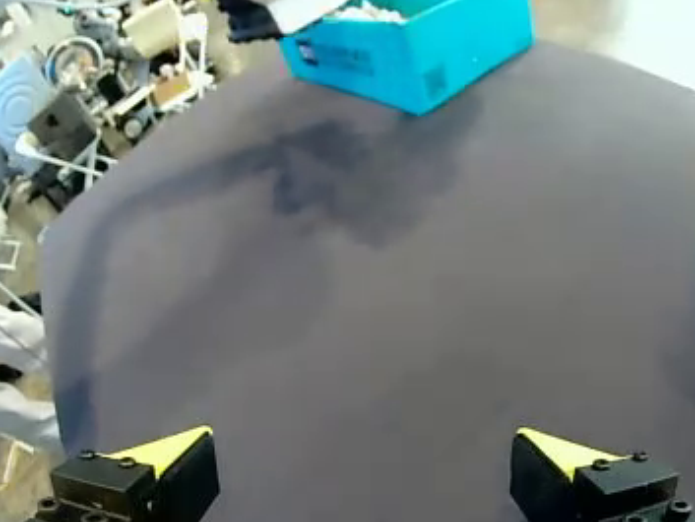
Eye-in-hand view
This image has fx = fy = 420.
The distance from the camera to the spot at pixel (x=97, y=262) is 0.601 metres.
The real-world distance between the spot at pixel (x=546, y=34) and the spot at pixel (x=459, y=497) is approximately 2.894 metres.
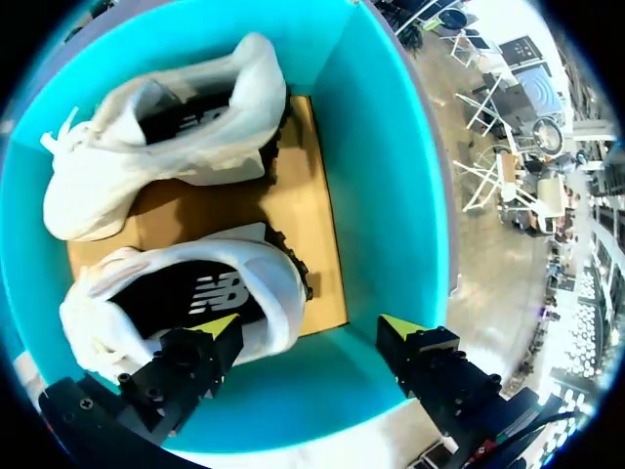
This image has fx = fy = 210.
The distance from the camera to the shoebox at (x=376, y=195) is 0.138 metres.
The real-world distance between the shoebox at (x=376, y=195) and the spot at pixel (x=391, y=290) is approximately 0.070 metres.
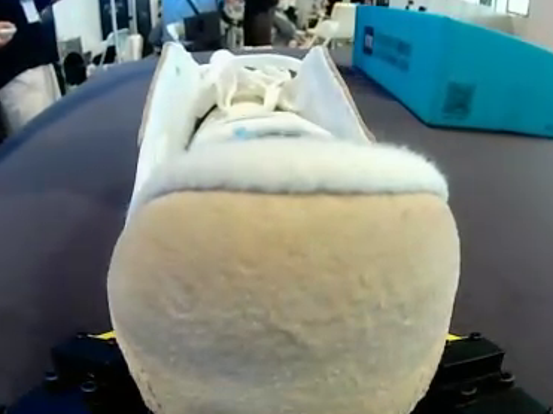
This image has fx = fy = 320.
The distance from the camera to the shoe at (x=273, y=256) is 0.048 metres.
The real-world distance between the spot at pixel (x=78, y=64) and the shoe at (x=273, y=256) is approximately 3.795 metres.
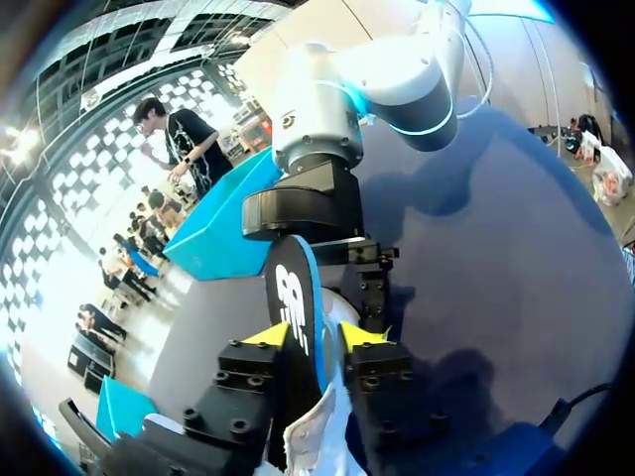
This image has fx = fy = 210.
The distance from the camera to the blue-topped foam insole at (x=294, y=297) is 0.113 metres.
The real-world distance between the spot at pixel (x=180, y=310) and the blue-topped foam insole at (x=294, y=297) is approximately 0.573 metres.
